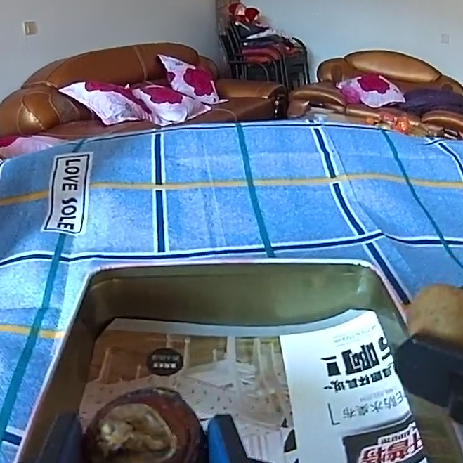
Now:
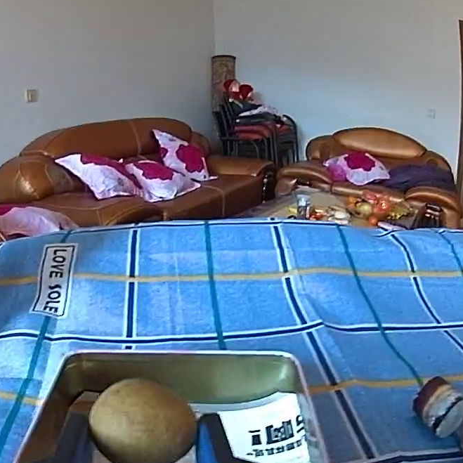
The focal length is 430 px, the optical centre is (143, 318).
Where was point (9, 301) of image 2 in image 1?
[16, 221]
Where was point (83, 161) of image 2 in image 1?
[88, 88]
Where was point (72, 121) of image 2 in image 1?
[74, 51]
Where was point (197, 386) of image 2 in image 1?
[252, 304]
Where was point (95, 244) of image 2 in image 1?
[113, 151]
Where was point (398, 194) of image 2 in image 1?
[415, 117]
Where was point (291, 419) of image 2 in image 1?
[372, 343]
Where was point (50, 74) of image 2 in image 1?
[47, 5]
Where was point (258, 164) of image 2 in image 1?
[268, 87]
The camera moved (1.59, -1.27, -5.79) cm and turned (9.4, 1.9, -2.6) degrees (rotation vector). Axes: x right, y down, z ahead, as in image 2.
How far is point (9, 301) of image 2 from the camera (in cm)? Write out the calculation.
Same point in image 1: (16, 221)
Lens distortion: too large to triangulate
Depth by eye ≈ 41.1 cm
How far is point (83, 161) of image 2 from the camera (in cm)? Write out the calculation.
Same point in image 1: (88, 88)
Lens distortion: too large to triangulate
Depth by eye ≈ 229.8 cm
